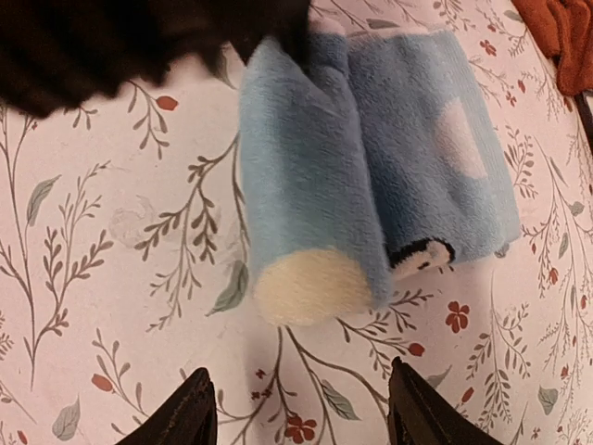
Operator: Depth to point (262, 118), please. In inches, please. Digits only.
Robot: 4.0
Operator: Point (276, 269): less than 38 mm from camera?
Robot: Nope.
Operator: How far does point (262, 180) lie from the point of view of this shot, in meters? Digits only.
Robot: 0.099
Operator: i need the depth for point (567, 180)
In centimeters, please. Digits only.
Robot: 18.1
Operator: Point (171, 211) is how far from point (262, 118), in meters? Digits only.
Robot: 0.058
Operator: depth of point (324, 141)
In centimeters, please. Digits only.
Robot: 9.8
